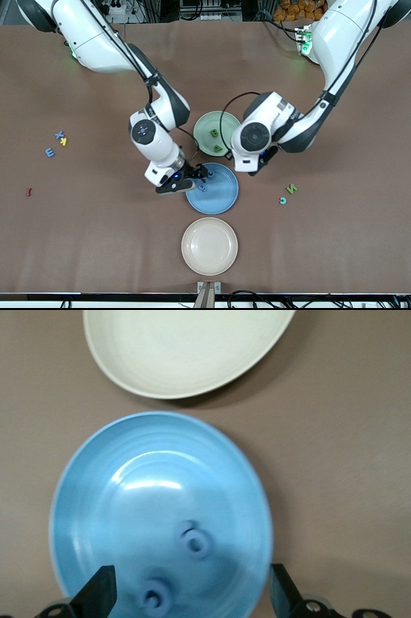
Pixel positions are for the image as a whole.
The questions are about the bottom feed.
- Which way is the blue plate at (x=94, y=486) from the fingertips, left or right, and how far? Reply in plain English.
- For the blue plate at (x=94, y=486): 9.5 cm to the left.
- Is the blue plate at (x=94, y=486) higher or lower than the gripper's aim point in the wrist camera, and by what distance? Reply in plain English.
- 3.9 cm up in the wrist view.
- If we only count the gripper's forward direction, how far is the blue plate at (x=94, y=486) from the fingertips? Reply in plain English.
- 8.1 cm forward.
